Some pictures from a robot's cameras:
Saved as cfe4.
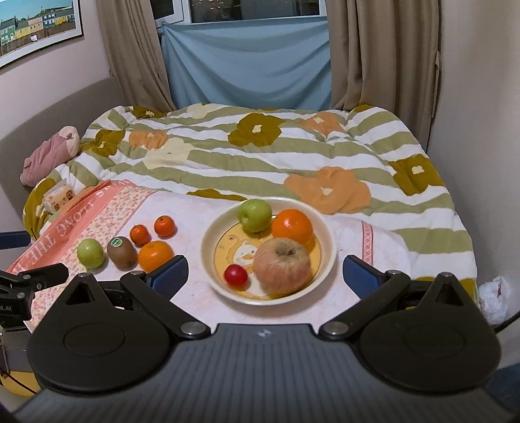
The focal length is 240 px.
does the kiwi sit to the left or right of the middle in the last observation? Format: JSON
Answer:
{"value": "left"}
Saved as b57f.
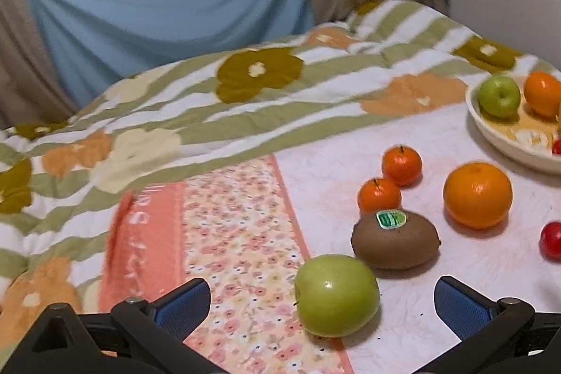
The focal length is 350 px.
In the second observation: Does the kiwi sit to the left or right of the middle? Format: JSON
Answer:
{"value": "right"}
